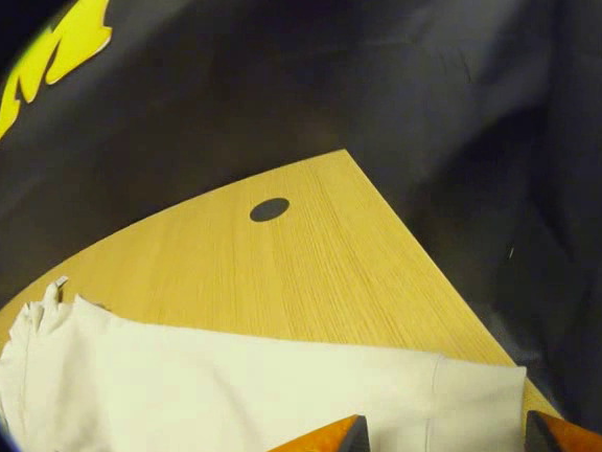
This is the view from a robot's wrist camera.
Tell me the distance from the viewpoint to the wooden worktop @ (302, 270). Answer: 0.311 metres.
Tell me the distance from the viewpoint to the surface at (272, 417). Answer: 0.179 metres.
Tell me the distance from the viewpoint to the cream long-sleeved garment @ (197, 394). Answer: 0.214 metres.
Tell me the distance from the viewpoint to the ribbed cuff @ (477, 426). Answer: 0.123 metres.
